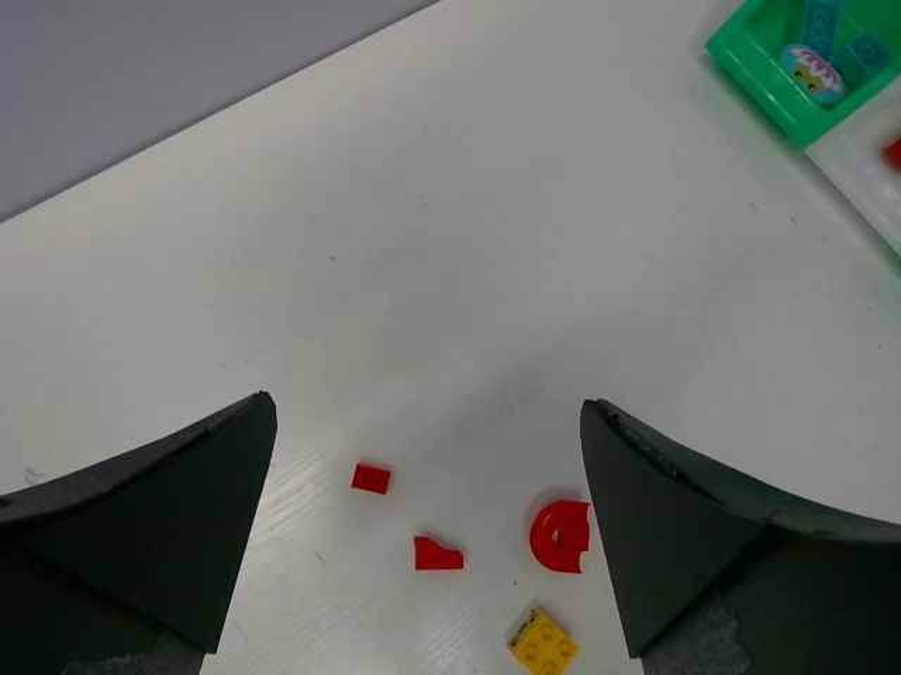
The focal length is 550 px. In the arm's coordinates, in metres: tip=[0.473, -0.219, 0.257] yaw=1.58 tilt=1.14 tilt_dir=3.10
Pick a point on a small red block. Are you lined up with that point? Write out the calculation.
Small red block: pixel (373, 478)
Where the gripper would land if lowered straight down: (403, 455)
Offset right in the picture ≈ -0.019 m
Offset up in the picture ≈ -0.017 m
Picture right, in the arm's axes = (cos(yaw), sin(yaw)) = (cos(1.58), sin(1.58)) = (-0.009, 1.000)
Picture up, in the arm's axes = (-sin(yaw), cos(yaw)) = (-1.000, -0.009)
Move = offset right × picture right + offset up × picture up = -0.019 × (-0.009, 1.000) + (-0.017) × (-1.000, -0.009) = (0.017, -0.019) m
Goal = tip + move = (0.473, -0.219) + (0.017, -0.019) = (0.490, -0.238) m
Distance to move = √(0.017² + (-0.019)²) = 0.025 m
Lined up (within 0.02 m)? 0.025 ≥ 0.02, so no
